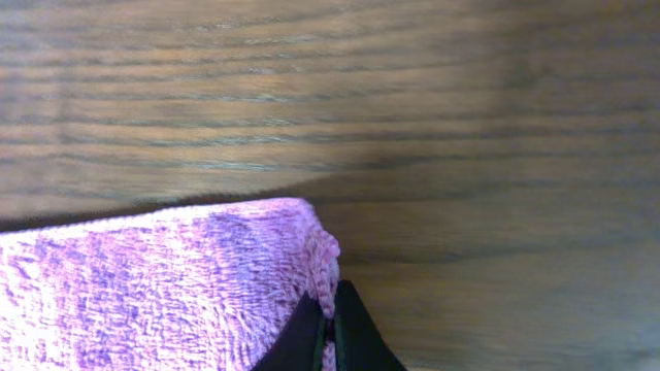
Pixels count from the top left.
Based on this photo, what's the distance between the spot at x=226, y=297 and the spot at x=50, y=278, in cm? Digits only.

5.9

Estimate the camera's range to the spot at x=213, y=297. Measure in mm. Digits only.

100

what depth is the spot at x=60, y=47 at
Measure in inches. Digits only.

4.3

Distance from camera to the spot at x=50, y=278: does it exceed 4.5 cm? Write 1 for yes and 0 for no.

1

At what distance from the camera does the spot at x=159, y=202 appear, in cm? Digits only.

10.5

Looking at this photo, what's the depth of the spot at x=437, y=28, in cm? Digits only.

9.6

